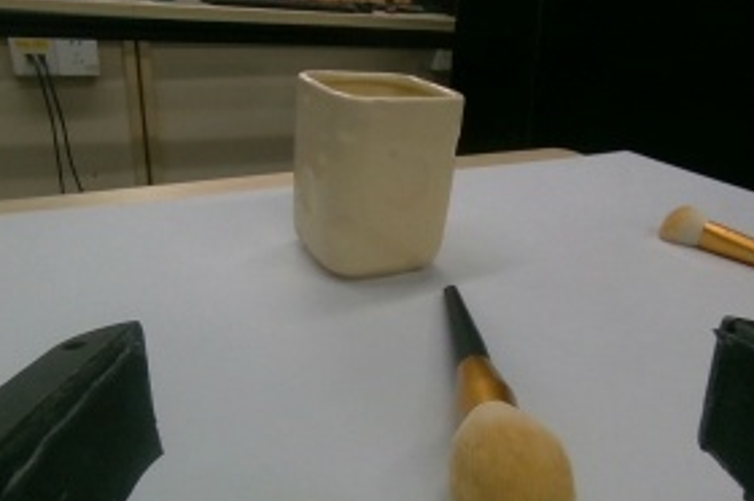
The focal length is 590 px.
width of the cup at (378, 171) in scene - 9 centimetres
the cup at (378, 171) depth from viewpoint - 32 centimetres
the fat brush at (496, 448) range from camera - 18 centimetres
